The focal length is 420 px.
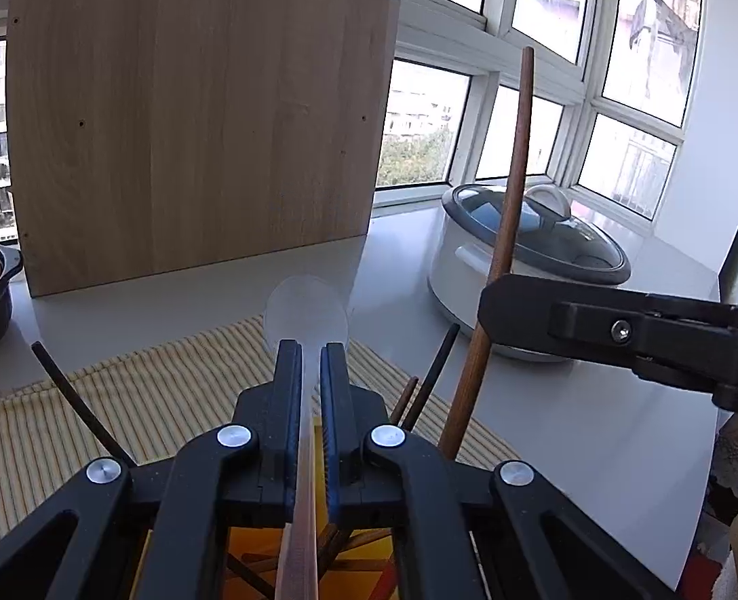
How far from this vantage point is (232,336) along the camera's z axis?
1.395 feet

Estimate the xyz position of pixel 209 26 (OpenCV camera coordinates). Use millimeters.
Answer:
(-177, -315, 383)

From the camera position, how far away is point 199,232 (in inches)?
20.32

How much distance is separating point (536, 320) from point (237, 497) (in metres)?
0.08

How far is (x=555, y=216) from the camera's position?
48.6 centimetres

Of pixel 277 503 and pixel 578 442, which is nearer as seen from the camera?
pixel 277 503

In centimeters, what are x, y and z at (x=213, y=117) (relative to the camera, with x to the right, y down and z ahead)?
(-18.6, -22.1, 44.9)

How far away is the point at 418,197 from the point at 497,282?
0.86m

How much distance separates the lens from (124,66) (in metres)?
0.34

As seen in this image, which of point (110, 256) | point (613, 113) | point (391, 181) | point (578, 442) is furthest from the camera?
point (613, 113)

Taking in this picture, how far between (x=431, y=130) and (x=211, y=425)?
0.82 metres

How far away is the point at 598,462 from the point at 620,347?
399mm

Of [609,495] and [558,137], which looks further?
[558,137]

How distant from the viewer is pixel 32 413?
0.878 ft

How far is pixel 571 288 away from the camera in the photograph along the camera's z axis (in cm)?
9.8

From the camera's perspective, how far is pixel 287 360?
111mm

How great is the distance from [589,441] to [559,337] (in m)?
0.41

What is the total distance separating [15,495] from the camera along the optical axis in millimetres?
206

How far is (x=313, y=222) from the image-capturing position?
644mm

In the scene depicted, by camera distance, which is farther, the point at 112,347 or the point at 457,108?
the point at 457,108

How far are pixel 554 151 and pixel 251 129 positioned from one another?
1.38 m

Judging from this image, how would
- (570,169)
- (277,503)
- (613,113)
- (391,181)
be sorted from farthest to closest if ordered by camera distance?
(570,169)
(613,113)
(391,181)
(277,503)

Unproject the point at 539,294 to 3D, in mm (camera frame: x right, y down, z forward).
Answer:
(44, -1, 101)
